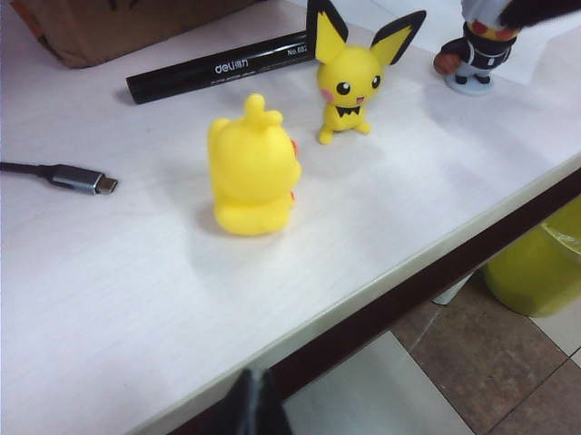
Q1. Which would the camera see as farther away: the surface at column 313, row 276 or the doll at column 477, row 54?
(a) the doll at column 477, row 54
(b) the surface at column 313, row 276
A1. (a)

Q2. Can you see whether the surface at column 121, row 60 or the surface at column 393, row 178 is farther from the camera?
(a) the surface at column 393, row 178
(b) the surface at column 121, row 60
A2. (b)

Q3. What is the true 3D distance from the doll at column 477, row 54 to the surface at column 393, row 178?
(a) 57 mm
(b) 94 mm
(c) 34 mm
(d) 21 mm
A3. (b)

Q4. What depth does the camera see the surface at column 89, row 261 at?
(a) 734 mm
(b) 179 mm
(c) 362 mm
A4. (b)

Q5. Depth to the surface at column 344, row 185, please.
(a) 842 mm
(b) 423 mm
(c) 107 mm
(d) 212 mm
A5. (d)

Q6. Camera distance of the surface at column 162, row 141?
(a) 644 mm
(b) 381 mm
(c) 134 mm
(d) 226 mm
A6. (d)

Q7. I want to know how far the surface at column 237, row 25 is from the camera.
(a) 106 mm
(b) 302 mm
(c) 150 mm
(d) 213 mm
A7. (b)

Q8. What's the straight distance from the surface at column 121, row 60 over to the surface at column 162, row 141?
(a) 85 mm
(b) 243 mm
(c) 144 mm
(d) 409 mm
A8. (a)

